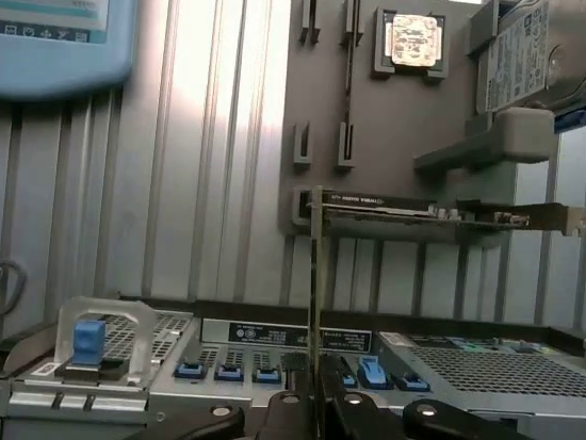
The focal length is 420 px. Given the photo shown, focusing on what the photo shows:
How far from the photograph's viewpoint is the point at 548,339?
0.369m

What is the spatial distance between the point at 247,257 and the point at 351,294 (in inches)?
3.83

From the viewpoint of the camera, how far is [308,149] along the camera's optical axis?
345 mm

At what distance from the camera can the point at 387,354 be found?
314mm

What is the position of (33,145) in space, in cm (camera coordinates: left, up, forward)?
(21.7, 6.2, 34.8)

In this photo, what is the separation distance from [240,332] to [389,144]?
20.5 cm

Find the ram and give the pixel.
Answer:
(314, 283)

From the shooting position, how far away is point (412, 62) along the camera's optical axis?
1.170 feet

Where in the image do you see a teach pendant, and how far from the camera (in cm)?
(37,28), 31.6 cm

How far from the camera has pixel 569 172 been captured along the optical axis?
0.391 metres

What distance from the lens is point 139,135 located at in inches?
13.98

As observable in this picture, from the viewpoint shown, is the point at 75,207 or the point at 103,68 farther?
the point at 75,207

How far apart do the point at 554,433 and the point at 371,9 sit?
0.338 metres

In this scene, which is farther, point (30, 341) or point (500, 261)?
point (500, 261)

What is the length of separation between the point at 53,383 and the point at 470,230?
339mm

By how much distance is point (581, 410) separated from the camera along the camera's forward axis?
219 millimetres

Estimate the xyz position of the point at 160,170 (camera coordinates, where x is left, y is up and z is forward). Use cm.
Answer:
(11.3, 4.2, 35.6)

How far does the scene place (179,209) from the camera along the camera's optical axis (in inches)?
14.06

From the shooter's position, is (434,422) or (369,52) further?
(369,52)
